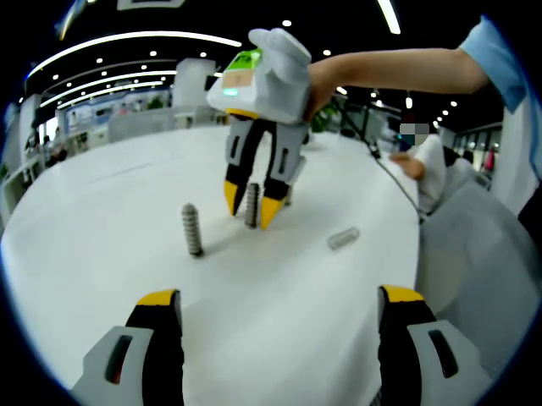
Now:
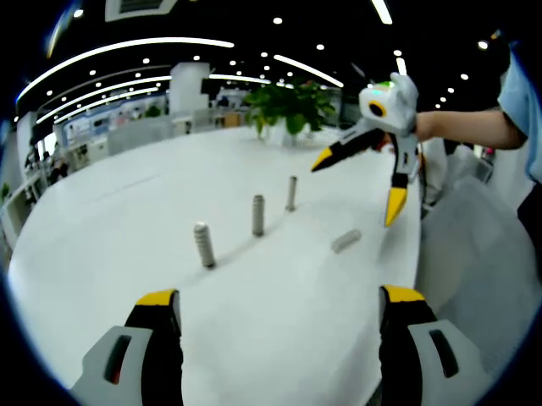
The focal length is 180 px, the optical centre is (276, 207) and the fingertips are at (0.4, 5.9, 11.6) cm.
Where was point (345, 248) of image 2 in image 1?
[342, 246]
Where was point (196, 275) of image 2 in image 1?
[183, 262]
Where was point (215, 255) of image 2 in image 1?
[204, 242]
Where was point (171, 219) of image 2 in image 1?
[162, 205]
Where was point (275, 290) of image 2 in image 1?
[267, 284]
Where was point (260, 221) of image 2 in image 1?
[254, 212]
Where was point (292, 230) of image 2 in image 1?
[287, 224]
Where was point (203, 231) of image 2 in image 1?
[192, 214]
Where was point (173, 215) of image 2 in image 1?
[164, 201]
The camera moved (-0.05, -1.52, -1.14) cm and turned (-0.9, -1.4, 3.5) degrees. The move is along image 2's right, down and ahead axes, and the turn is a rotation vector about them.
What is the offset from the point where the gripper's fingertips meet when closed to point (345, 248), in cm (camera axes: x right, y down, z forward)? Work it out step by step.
Same point in image 1: (342, 246)
Lens distortion: small
Corrected for the turn = (342, 246) rotated by (0.9, 1.4, -3.5) degrees = (349, 239)
Disparity in y = 239 - 248 = -9 px, too small to triangulate
Depth ≈ 22.7 cm
Right of the camera ≈ 9.3 cm
Down from the camera ≈ 5.5 cm
From the fingertips = (right, down, depth) - fingertips = (9.3, 5.5, 22.7) - (0.4, 5.9, 11.6) = (8.9, -0.4, 11.1) cm
Between the fingers? no
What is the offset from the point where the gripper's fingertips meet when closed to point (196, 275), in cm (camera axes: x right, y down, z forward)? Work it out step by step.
Same point in image 1: (183, 262)
Lens distortion: too large to triangulate
Depth ≈ 17.5 cm
Right of the camera ≈ -8.8 cm
Down from the camera ≈ 7.5 cm
From the fingertips = (right, down, depth) - fingertips = (-8.8, 7.5, 17.5) - (0.4, 5.9, 11.6) = (-9.2, 1.6, 5.9) cm
Between the fingers? no
